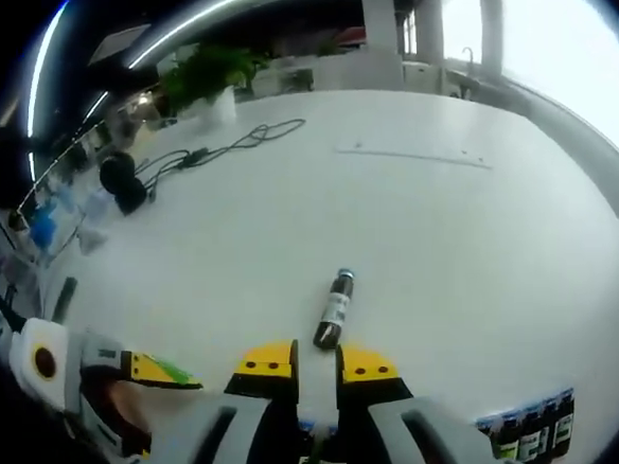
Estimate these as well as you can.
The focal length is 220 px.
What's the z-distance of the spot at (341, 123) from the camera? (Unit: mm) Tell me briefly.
Relative to the camera, the spot at (341, 123) sits at a depth of 463 mm.
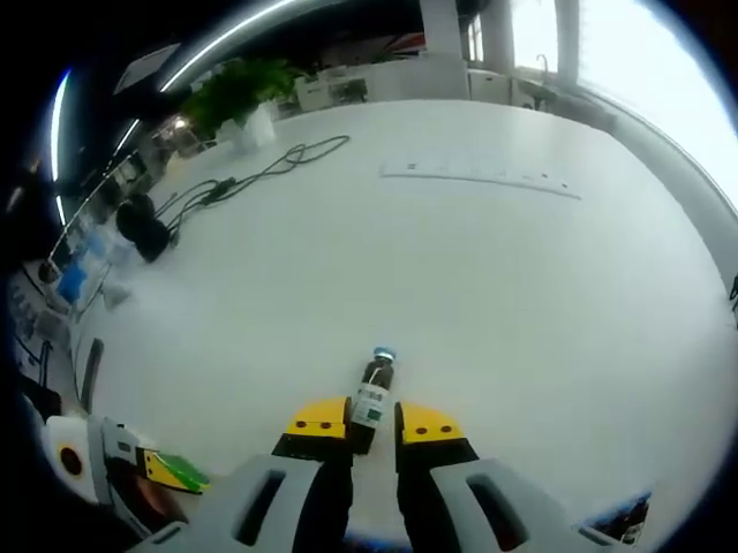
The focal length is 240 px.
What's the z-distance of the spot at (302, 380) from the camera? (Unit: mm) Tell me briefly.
Relative to the camera, the spot at (302, 380) sits at a depth of 154 mm.
